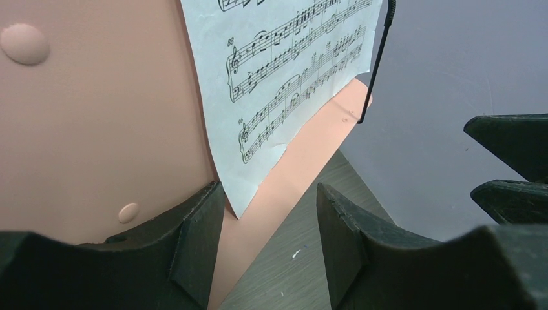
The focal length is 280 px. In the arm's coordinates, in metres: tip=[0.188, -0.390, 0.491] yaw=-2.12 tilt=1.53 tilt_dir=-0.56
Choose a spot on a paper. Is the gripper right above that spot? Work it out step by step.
Paper: pixel (282, 50)
Where the gripper would land: (260, 208)
Offset right in the image ≈ -0.006 m (measured in the arm's xy plane; from this camera angle, the point appears right of the landing spot)
Offset up in the image ≈ 0.055 m
Image right, in the arm's axes = (cos(yaw), sin(yaw)) = (cos(-2.12), sin(-2.12)) = (-0.522, -0.853)
Image up, in the arm's axes = (-sin(yaw), cos(yaw)) = (0.853, -0.522)
Move = offset right · image right + offset up · image up = -0.006 · (-0.522, -0.853) + 0.055 · (0.853, -0.522) = (0.050, -0.024) m
New position = tip + move = (0.188, -0.390) + (0.050, -0.024) = (0.238, -0.414) m
Distance to move = √(0.050² + (-0.024)²) = 0.055 m
Lined up (within 0.02 m)? 0.055 ≥ 0.02, so no
